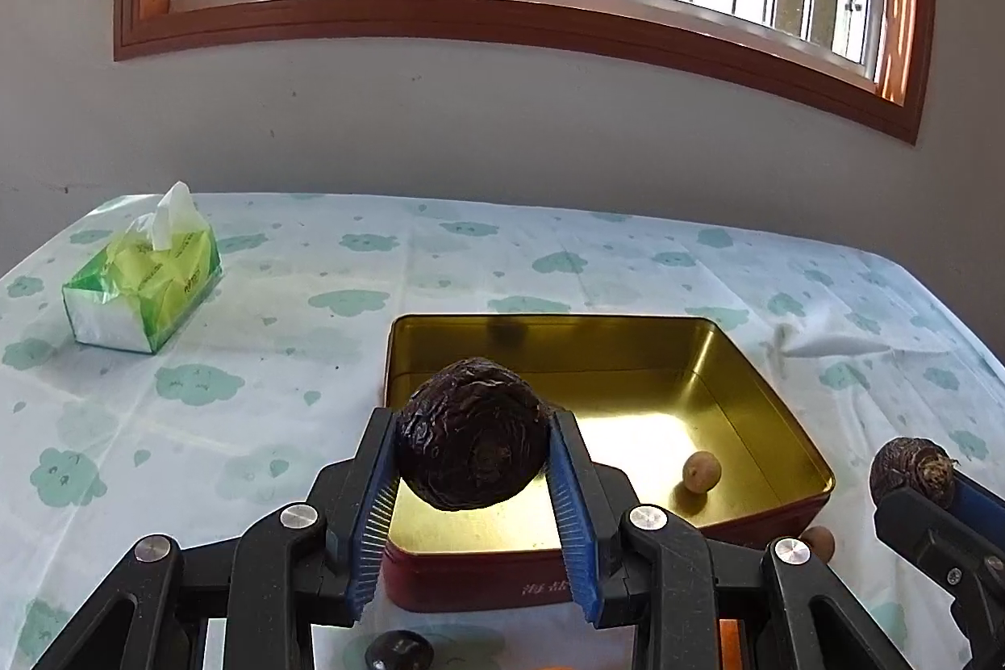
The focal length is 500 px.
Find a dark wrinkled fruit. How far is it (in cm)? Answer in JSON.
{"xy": [475, 425], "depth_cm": 10.7}
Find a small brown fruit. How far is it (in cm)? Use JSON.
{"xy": [703, 470], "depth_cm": 25.0}
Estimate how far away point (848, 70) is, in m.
0.714
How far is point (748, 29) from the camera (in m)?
0.712
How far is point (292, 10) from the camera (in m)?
0.631
